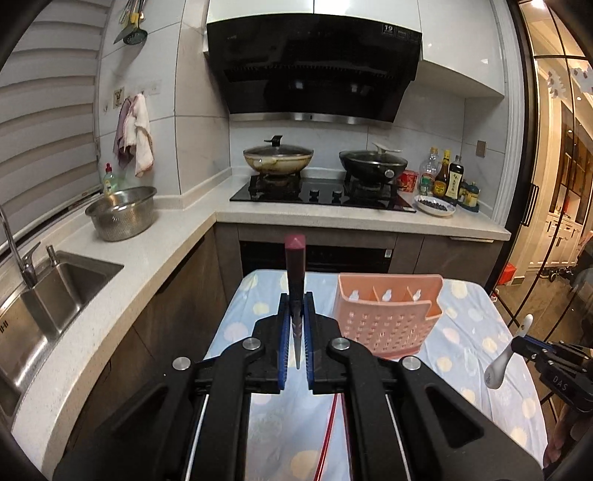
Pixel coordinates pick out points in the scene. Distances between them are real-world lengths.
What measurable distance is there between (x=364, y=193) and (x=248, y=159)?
532 mm

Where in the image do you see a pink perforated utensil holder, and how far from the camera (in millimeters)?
(385, 315), 297 millimeters

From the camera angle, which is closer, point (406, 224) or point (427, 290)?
point (427, 290)

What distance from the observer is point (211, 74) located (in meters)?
0.819

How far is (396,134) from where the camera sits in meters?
1.143

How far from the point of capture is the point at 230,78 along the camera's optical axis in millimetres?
877

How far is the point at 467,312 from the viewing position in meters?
0.441

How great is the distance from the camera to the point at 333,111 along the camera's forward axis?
41.79 inches

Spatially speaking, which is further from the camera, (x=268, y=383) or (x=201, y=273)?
(x=201, y=273)

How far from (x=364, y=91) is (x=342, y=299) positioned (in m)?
1.062

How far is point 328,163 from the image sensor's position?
1.266 metres

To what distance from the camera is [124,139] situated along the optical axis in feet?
2.018

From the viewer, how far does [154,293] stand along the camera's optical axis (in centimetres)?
44.6

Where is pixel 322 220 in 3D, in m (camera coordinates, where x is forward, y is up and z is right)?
(0.788, 0.069, 0.089)

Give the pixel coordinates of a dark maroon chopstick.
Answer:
(295, 266)

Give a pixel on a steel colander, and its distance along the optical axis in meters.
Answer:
(123, 212), 0.538 meters

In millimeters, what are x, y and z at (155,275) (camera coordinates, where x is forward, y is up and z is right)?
(450, -82, -325)

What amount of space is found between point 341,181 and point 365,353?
3.951 feet

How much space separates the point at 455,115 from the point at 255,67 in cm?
121.1

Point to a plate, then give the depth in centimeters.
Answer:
(434, 204), 89.4 centimeters

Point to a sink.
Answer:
[47, 296]

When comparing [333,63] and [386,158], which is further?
[386,158]
